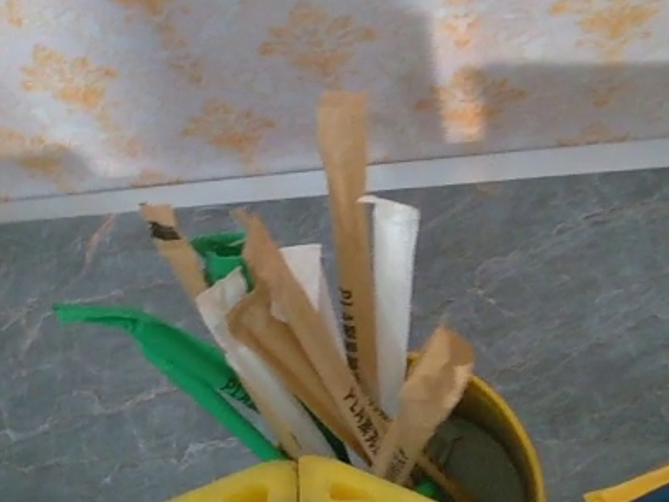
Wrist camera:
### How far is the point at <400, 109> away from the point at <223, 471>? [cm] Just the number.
22.4

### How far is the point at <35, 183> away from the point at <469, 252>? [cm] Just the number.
30.5

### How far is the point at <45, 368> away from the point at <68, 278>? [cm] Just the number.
6.0

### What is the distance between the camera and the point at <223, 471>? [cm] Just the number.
36.4

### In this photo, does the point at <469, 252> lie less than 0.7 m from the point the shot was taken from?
yes

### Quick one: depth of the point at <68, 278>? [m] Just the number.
0.435

